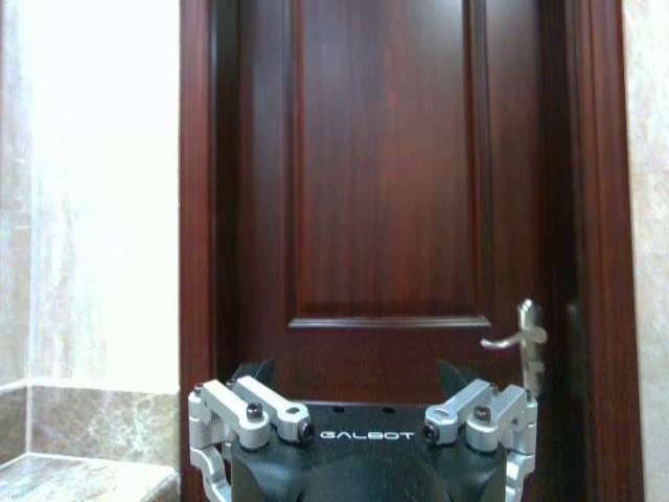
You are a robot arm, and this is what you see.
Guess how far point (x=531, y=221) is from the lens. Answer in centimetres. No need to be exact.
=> about 67 cm
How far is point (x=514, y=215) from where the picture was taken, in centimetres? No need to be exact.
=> about 68 cm
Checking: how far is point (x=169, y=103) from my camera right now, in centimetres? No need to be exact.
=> about 74 cm
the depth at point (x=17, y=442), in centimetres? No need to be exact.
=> about 70 cm
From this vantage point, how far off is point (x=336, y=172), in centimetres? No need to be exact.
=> about 75 cm
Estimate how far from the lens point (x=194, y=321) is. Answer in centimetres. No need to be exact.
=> about 69 cm
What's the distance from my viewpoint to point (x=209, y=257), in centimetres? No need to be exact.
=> about 69 cm
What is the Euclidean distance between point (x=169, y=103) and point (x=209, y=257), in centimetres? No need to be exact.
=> about 28 cm
